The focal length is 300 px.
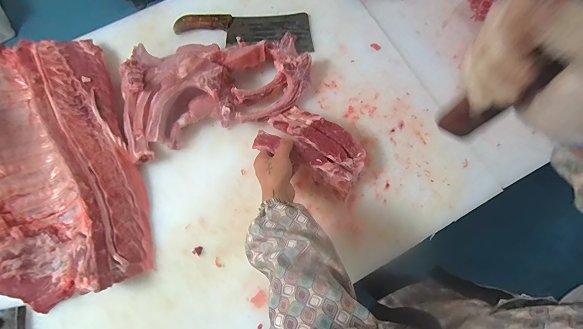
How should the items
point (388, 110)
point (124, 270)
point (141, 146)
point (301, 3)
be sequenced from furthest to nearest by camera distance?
point (301, 3) > point (388, 110) > point (141, 146) > point (124, 270)

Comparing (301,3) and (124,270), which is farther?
(301,3)

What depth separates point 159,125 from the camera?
60.4cm

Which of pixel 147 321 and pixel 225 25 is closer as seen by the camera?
pixel 147 321

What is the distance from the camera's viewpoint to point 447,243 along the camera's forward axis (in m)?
1.095

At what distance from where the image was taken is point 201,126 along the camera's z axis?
66.1 centimetres

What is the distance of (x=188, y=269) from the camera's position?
1.912 feet

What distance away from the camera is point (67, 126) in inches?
22.92

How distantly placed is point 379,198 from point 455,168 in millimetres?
176

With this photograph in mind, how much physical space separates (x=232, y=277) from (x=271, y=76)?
17.81 inches

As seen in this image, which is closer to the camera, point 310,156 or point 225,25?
point 310,156

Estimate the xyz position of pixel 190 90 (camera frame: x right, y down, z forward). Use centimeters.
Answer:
(-23.1, -16.9, 67.6)

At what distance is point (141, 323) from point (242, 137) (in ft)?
1.343

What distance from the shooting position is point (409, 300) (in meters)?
0.643

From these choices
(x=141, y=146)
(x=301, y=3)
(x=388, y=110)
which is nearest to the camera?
(x=141, y=146)

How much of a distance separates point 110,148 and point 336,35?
0.564 metres

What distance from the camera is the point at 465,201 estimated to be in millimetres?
618

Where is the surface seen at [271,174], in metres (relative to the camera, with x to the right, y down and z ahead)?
(-0.033, 0.016, 0.488)

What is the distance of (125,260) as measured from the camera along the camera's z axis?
550mm

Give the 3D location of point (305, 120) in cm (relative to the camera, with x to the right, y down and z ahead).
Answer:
(2.9, -8.9, 60.5)

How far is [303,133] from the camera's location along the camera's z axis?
1.916 ft

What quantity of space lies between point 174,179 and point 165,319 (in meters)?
0.271

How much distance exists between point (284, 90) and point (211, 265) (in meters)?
0.399
